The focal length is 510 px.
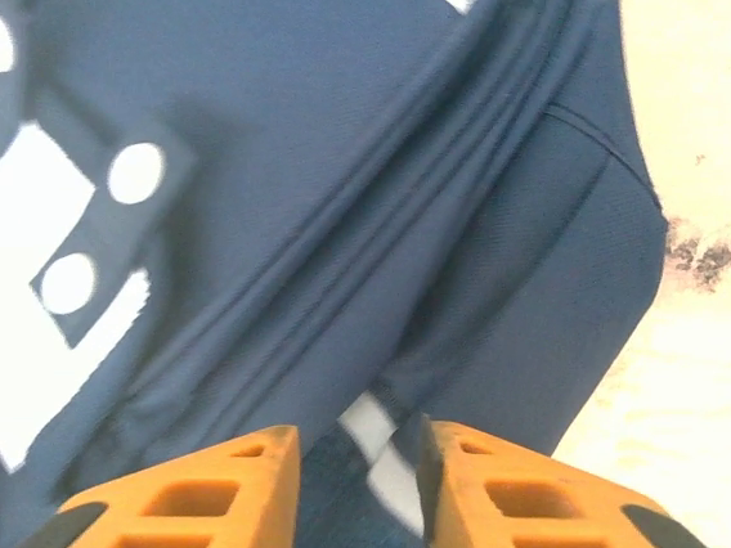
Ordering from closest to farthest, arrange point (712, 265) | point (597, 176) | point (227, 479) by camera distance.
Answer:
point (227, 479) < point (597, 176) < point (712, 265)

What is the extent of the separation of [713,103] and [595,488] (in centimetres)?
15.9

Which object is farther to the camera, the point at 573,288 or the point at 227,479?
the point at 573,288

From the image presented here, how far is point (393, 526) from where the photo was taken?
120 mm

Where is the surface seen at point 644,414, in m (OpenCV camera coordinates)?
(0.090, 0.046, 0.165)

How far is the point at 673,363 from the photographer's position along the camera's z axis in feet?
0.539

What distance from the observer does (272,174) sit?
12.0 centimetres

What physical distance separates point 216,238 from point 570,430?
0.428 feet

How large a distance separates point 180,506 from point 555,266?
0.087 metres

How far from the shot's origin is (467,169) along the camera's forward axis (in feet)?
0.369

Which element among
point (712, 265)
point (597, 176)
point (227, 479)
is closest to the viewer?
point (227, 479)

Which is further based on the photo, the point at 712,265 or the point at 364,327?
the point at 712,265

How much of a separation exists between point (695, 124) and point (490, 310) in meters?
0.118

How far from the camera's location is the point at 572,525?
6.1 cm

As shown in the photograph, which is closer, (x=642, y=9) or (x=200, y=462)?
(x=200, y=462)

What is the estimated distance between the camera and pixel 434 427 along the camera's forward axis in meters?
0.088

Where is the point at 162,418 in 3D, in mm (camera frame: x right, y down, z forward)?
(-49, 35, 123)

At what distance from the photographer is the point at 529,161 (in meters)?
0.113

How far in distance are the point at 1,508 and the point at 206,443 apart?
0.059 meters

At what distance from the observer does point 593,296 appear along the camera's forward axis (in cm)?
11.5

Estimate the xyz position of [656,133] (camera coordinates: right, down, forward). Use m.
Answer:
(0.101, -0.049, 0.174)

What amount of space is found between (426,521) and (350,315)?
4.4 cm

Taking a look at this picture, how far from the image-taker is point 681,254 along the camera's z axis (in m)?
0.168
